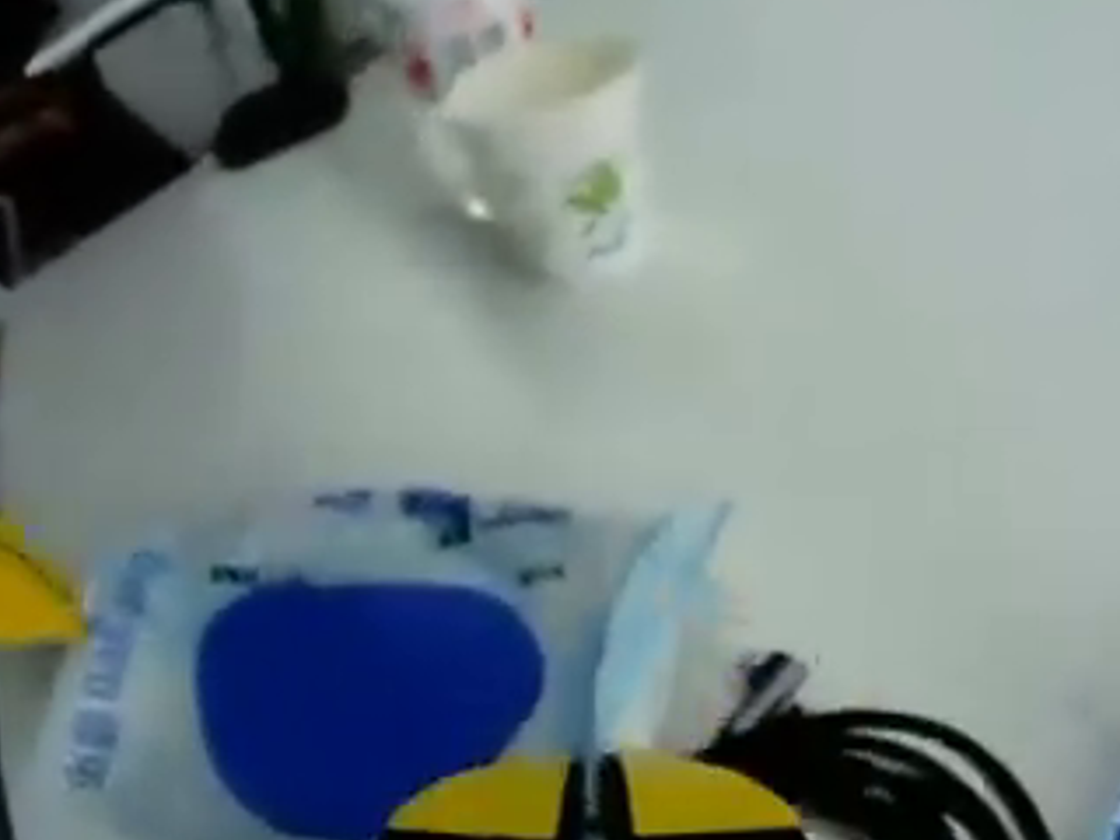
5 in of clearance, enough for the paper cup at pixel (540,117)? yes
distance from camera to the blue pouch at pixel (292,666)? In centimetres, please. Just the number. 19.0
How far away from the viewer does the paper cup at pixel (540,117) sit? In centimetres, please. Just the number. 21.9
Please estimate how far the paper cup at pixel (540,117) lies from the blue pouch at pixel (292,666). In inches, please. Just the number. 7.1
